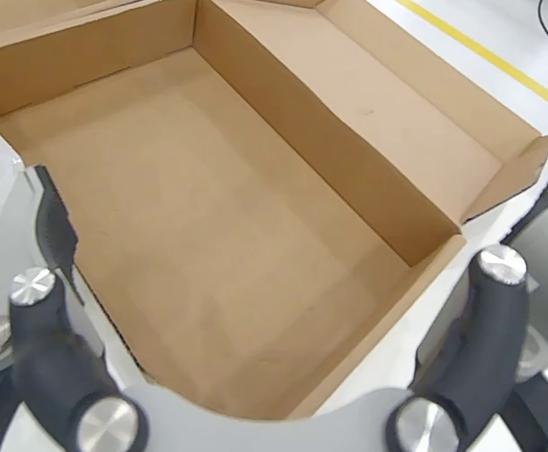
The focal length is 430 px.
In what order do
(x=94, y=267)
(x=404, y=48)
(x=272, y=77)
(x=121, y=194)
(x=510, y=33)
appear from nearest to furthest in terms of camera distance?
(x=94, y=267) → (x=121, y=194) → (x=272, y=77) → (x=404, y=48) → (x=510, y=33)

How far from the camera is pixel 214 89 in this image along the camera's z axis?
0.419 meters

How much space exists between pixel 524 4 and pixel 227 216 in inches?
101.79

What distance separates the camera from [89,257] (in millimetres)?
315

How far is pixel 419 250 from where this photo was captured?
35.2 cm

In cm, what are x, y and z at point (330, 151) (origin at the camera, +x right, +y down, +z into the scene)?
(4.6, -6.3, 37.1)

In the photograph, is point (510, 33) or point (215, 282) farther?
point (510, 33)

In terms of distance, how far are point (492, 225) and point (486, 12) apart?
2055 mm

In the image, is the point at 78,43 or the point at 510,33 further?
the point at 510,33

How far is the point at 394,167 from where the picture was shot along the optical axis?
33.3cm

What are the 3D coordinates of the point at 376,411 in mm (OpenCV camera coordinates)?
(14, 27, 67)

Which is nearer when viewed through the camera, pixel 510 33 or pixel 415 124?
pixel 415 124

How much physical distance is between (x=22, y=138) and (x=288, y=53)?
0.239 metres

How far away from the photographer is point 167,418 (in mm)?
66

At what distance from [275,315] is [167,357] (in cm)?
7.7

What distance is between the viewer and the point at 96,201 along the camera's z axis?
33.7 centimetres

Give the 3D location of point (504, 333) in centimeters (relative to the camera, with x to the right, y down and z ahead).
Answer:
(4.0, 1.9, 7.8)

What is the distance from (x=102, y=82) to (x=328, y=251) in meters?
0.263

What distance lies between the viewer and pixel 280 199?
374 millimetres

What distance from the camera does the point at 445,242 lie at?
0.316 metres

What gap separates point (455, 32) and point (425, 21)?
0.149 metres

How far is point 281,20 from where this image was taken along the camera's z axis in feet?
1.421

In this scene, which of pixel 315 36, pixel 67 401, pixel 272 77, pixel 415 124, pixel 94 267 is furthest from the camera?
pixel 315 36
